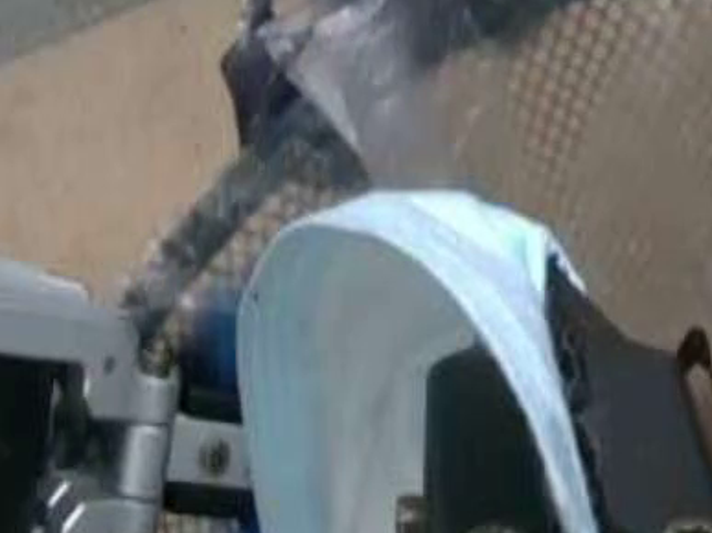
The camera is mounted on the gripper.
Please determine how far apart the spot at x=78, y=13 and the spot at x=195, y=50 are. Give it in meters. The distance is about 0.165 meters.
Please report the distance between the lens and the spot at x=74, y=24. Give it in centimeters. Depth: 99.8 centimeters.
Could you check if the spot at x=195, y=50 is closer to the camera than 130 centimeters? yes
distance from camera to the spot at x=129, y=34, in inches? Roughly 38.4 inches from the viewpoint.
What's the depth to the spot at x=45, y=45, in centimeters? Roughly 100.3 centimeters from the viewpoint.
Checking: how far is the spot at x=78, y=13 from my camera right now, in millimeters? Looks like 1010 millimeters.
